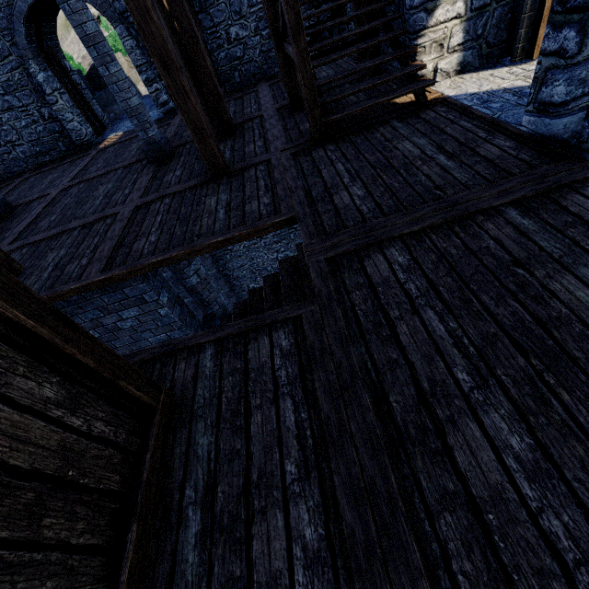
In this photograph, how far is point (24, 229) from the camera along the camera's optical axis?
6496 millimetres

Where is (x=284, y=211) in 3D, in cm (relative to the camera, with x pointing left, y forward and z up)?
(13, 386, 109)

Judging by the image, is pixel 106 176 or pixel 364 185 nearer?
pixel 364 185

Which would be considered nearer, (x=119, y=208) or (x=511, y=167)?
(x=511, y=167)

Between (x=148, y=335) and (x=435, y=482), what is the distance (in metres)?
4.83

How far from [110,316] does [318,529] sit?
4.43m

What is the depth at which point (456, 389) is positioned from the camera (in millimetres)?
1868

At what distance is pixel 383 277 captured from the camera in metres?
2.67

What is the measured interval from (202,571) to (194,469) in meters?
0.53

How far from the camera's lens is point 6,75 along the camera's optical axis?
31.0ft

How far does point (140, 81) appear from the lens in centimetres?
1747

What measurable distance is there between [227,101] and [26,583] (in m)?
11.2

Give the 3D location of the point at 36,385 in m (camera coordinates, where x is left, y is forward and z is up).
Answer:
(1.22, 1.39, -0.43)

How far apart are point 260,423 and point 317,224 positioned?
2328 millimetres

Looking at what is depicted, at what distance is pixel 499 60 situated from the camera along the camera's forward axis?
17.3 ft

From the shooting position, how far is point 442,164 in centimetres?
363

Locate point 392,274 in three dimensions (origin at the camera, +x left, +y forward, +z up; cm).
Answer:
(-88, 266, 18)

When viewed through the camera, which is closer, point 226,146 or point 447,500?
point 447,500

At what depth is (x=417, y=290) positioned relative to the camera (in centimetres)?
246

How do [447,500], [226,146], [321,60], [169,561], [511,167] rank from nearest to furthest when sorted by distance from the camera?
[447,500] → [169,561] → [511,167] → [321,60] → [226,146]

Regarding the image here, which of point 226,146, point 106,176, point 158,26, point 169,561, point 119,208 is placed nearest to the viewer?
point 169,561

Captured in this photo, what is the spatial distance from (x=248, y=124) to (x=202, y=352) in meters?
6.43

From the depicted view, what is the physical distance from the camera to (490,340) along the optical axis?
2012 millimetres
